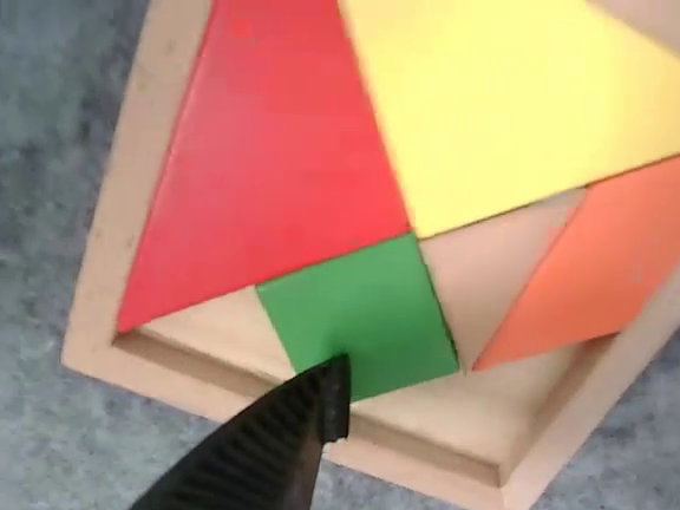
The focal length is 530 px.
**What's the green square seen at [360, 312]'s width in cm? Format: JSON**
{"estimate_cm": 3.7}

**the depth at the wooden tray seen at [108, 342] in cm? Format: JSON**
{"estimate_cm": 12.3}

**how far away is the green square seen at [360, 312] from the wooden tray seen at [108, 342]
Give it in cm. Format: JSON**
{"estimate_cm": 5.8}

